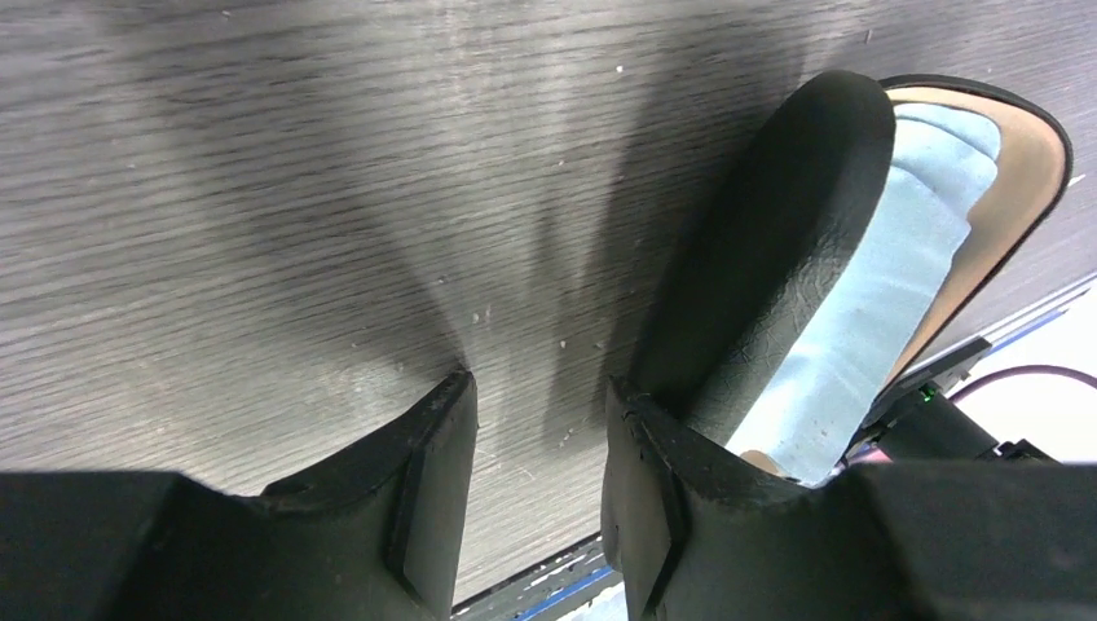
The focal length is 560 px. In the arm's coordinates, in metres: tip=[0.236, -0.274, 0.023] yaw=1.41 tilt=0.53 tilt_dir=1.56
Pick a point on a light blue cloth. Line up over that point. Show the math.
Light blue cloth: at (801, 421)
Spot straight below the gripper: (521, 357)
Error right in the image ≈ 0.086 m
Error up in the image ≈ -0.043 m
Image right, in the arm's axes = (cos(yaw), sin(yaw)) = (cos(1.41), sin(1.41)) = (0.160, 0.987)
Image up, in the arm's axes = (-sin(yaw), cos(yaw)) = (-0.987, 0.160)
Move = error right · image right + error up · image up = 0.086 · (0.160, 0.987) + (-0.043) · (-0.987, 0.160) = (0.056, 0.078) m
New position = tip + move = (0.236, -0.274) + (0.056, 0.078) = (0.292, -0.196) m
Distance to move = √(0.056² + 0.078²) = 0.096 m
Lined up already (within 0.02 m)? 0.096 ≥ 0.02, so no
